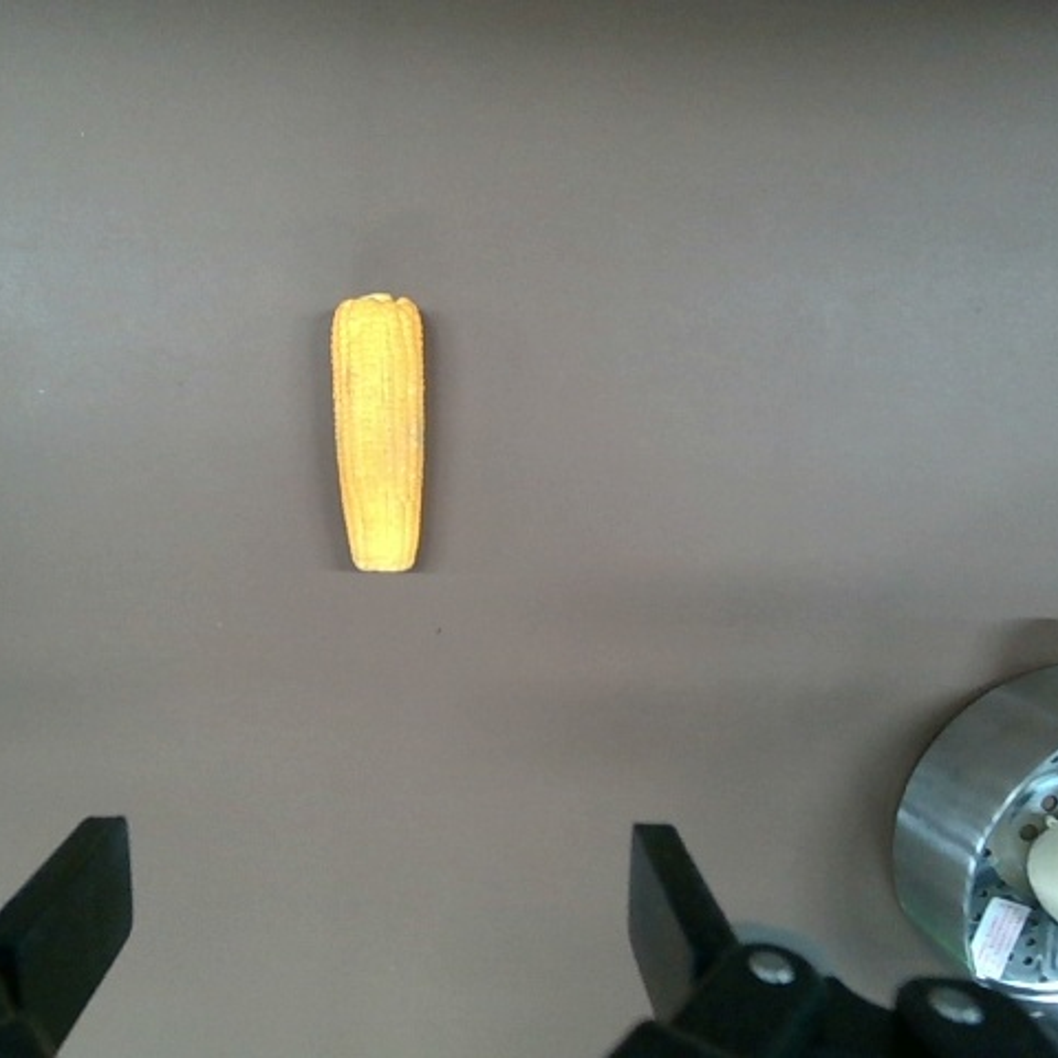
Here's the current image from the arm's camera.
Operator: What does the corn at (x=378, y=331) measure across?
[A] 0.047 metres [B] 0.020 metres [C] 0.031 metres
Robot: A
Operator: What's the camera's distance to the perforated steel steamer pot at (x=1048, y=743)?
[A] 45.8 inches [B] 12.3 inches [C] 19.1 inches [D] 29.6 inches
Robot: C
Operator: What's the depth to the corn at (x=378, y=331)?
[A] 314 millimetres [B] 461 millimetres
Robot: B
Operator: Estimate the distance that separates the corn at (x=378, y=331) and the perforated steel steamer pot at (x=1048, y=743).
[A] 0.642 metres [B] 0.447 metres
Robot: B
